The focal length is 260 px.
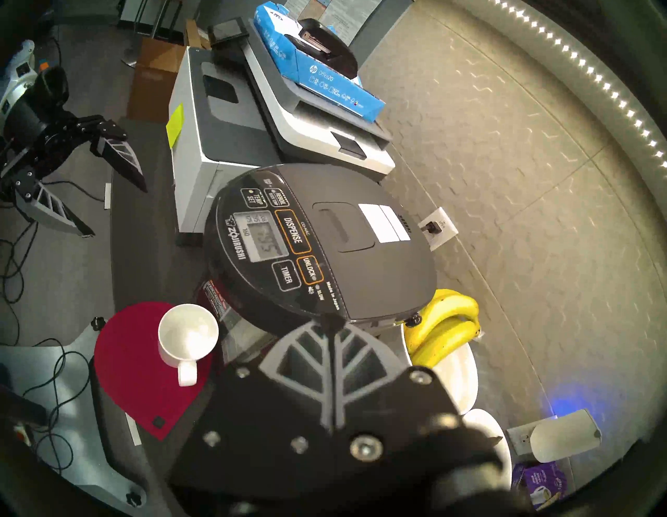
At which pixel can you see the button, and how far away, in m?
(293, 231), 0.208 m

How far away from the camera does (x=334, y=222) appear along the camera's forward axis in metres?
0.241

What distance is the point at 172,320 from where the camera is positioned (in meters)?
0.330

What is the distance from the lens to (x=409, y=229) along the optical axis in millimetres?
327

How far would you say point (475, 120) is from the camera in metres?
0.507

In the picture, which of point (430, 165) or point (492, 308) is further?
point (430, 165)

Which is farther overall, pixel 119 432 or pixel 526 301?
pixel 119 432

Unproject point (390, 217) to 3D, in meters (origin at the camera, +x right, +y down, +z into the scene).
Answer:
(0.074, -0.044, 0.306)

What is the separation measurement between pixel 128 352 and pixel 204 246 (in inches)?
11.73

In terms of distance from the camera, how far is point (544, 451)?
13.97 inches

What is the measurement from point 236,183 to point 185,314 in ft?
0.780

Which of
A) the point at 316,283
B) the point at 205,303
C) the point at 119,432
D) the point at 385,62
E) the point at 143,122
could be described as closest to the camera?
the point at 316,283

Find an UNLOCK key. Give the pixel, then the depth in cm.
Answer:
[309, 271], 19.6 cm

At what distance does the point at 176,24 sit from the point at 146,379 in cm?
387.4

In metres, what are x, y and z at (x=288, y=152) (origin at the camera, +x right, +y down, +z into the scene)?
(-0.065, -0.159, 0.392)

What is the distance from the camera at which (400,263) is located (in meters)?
0.271

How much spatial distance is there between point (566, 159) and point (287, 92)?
505mm

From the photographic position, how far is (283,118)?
36.8cm

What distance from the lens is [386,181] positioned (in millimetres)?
687
